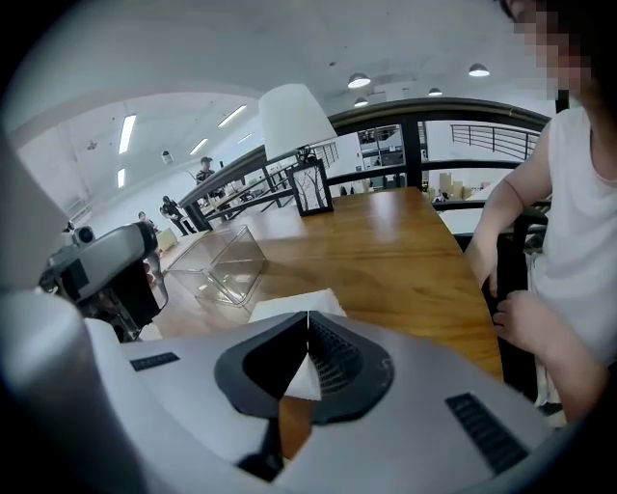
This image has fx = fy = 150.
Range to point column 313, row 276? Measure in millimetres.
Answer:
Point column 313, row 276 appears at a camera distance of 236 mm.
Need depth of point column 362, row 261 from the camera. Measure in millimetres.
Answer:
From the viewpoint of this photo, point column 362, row 261 is 226 mm away.
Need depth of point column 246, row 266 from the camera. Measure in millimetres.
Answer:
The depth at point column 246, row 266 is 267 mm.
